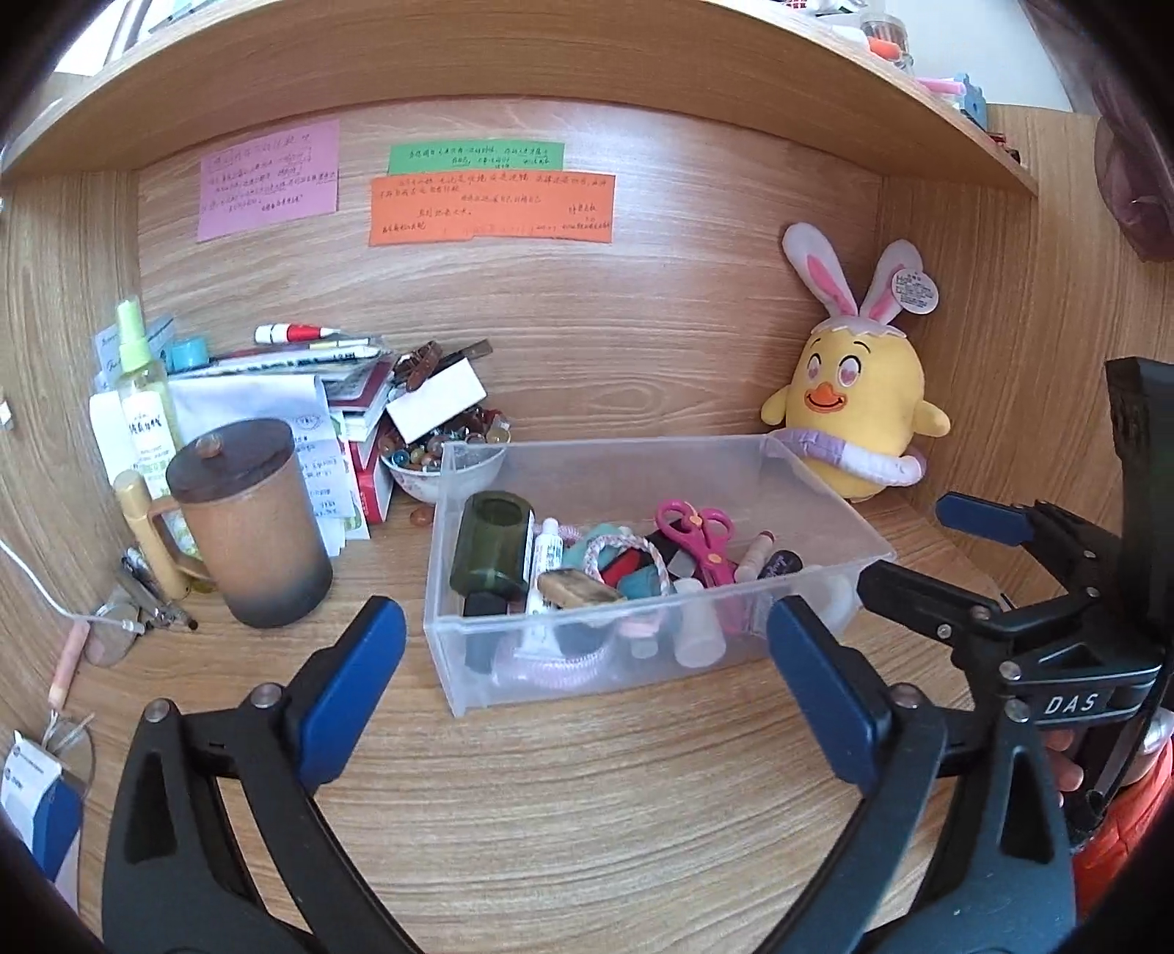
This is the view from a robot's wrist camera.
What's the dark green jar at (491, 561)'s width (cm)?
3.9 cm.
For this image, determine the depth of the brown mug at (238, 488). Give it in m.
0.184 m.
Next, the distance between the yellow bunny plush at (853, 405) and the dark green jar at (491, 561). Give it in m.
0.328 m.
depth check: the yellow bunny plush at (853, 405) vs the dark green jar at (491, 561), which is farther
The yellow bunny plush.
